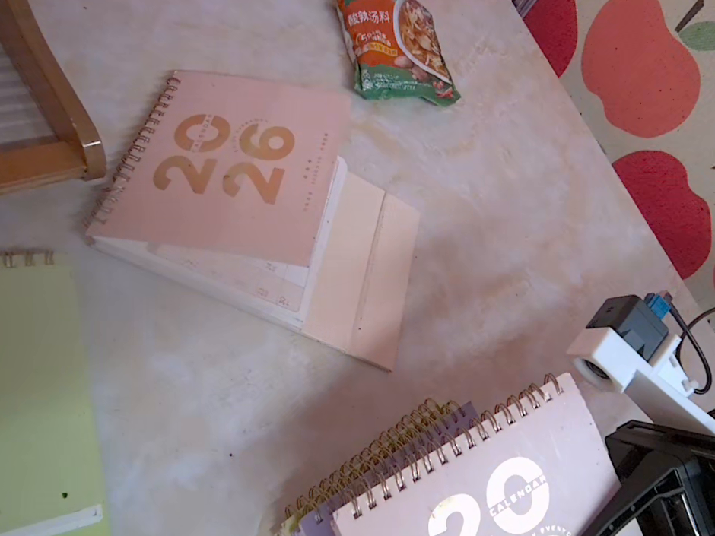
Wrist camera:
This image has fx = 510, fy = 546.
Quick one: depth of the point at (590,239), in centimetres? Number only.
56.2
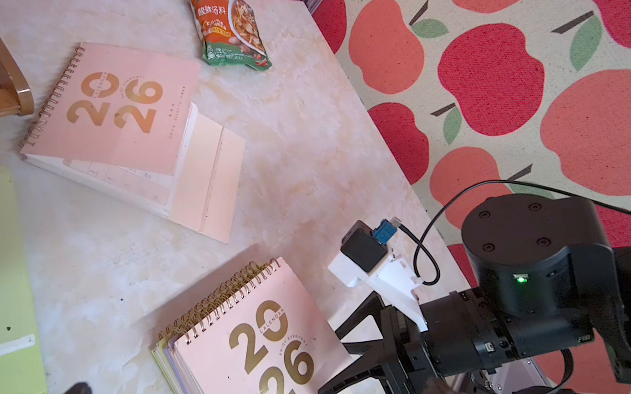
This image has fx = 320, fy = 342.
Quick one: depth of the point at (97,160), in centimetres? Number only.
25.1
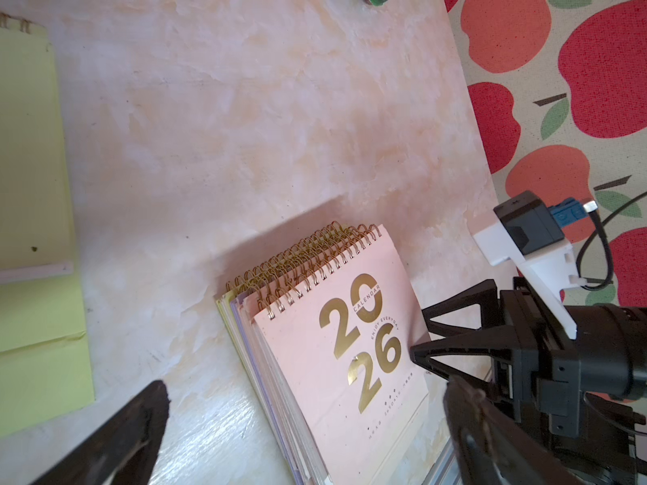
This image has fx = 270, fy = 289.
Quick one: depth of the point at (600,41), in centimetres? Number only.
47.3
